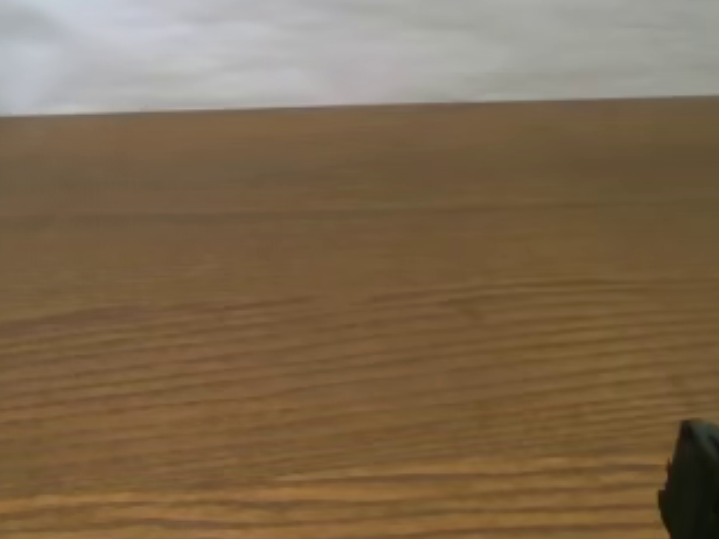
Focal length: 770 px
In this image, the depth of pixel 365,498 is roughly 31cm.
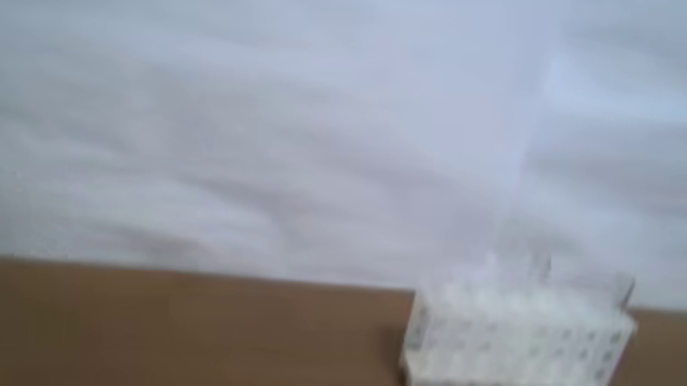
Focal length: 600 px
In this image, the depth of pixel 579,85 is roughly 63cm.
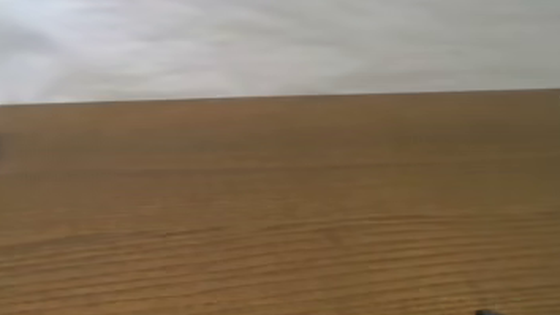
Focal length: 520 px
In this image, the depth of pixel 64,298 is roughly 33cm.
